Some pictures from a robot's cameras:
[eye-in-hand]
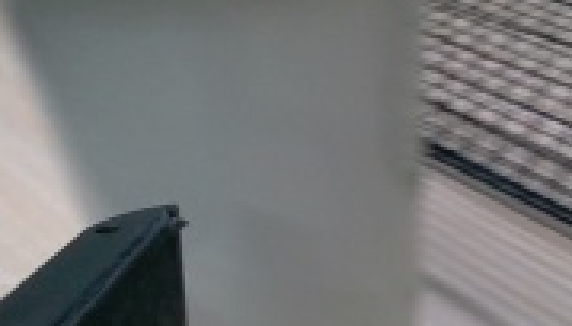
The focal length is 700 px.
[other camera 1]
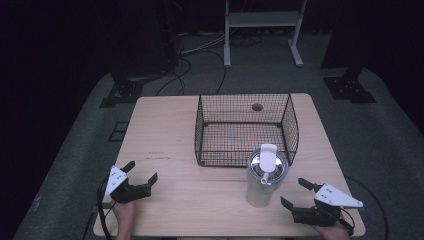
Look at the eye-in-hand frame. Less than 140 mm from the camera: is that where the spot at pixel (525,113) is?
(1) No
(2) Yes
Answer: (1)
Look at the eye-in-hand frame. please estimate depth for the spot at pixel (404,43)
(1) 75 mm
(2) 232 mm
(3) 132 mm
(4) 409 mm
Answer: (3)
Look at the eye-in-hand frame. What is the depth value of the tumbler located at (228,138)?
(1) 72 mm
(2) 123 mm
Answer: (2)
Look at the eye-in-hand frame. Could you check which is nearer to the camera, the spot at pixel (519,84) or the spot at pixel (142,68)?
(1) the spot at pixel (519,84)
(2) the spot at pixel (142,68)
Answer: (2)
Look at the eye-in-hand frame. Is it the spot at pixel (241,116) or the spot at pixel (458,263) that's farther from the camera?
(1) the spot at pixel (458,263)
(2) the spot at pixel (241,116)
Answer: (1)
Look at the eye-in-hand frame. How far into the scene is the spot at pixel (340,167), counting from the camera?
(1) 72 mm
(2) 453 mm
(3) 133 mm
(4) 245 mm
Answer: (3)
